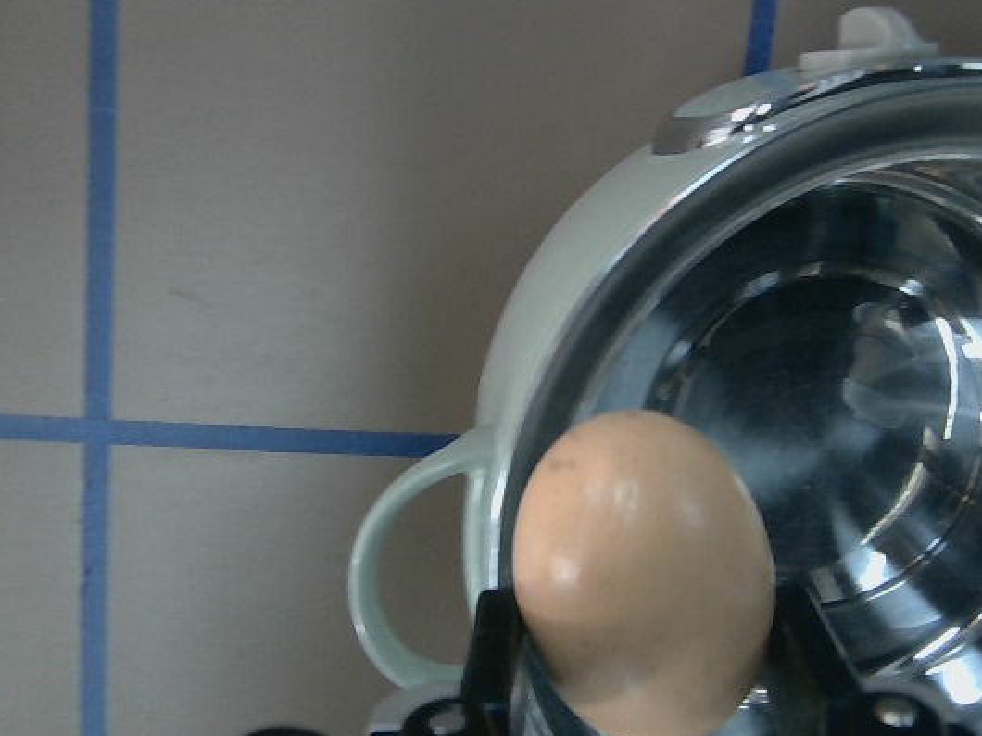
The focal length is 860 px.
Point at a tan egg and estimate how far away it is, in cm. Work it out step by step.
Position in the image: (642, 558)
Endpoints: (514, 579), (773, 579)
Size in the image = 773 − 514 = 259 px
True size ≈ 4.3 cm
Distance from the camera = focal length × true size / size in the image = 860 × 4.3 / 259 = 14.3 cm
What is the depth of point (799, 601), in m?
0.147
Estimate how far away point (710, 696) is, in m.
0.135
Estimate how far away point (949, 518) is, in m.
0.329
